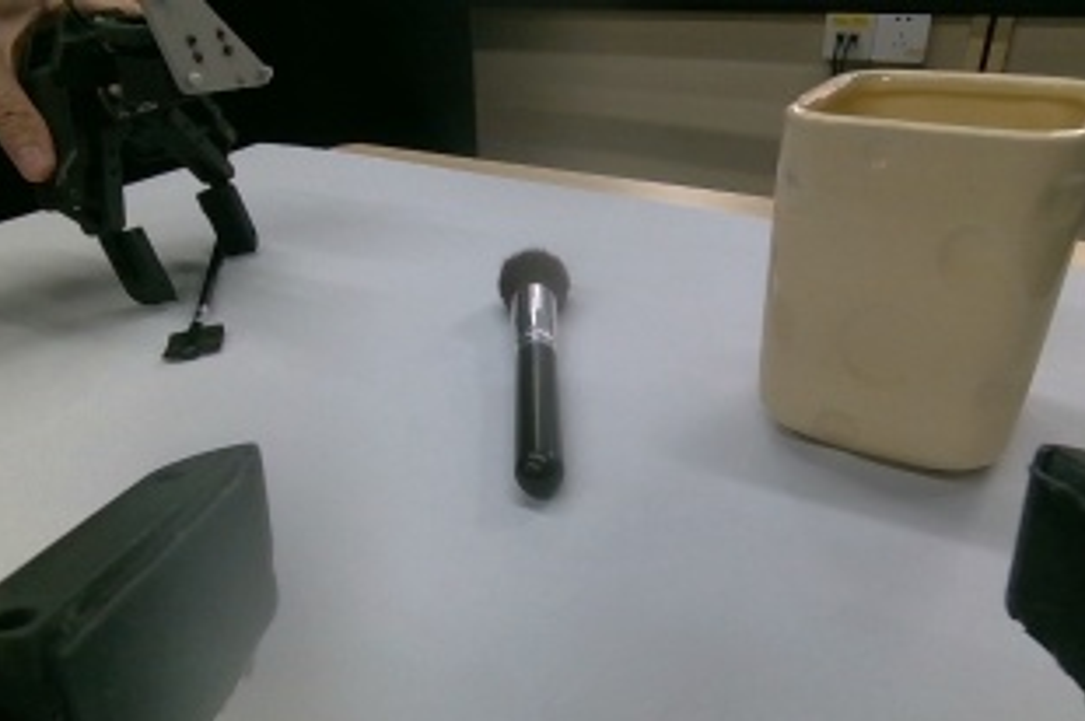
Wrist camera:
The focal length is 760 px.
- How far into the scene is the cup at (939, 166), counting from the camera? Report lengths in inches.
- 7.7 in
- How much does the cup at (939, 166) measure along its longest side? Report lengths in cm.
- 13.1 cm
